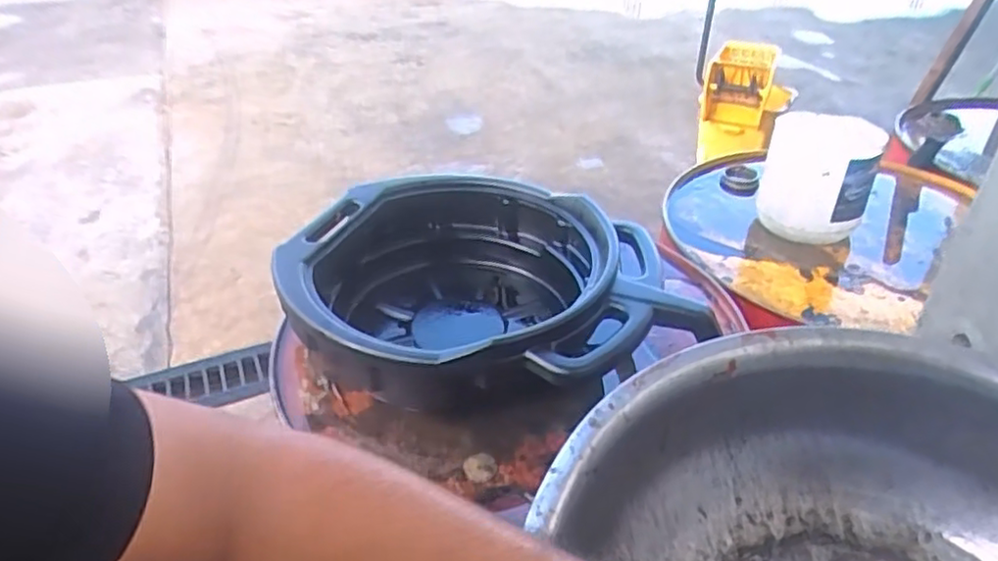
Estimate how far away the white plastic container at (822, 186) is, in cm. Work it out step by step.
Edge pixels: (838, 115), (800, 243)
True span ≈ 20.7 cm
Span in the image = √((838 − 800)² + (243 − 115)²) = 134 px
Focal length ≈ 670 px
Depth = focal length × true span ÷ span in the image = 670 × 20.7 ÷ 134 = 103.5 cm
